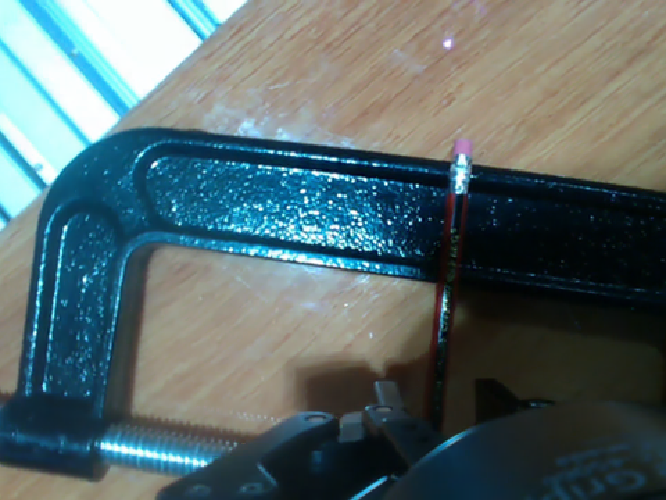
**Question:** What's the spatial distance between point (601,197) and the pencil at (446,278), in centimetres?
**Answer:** approximately 6.4 centimeters

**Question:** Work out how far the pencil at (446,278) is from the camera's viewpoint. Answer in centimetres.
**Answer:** approximately 23.7 centimeters

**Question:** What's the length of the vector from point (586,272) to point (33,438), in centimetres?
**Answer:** approximately 21.3 centimeters

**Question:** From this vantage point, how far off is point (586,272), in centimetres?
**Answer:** approximately 23.5 centimeters

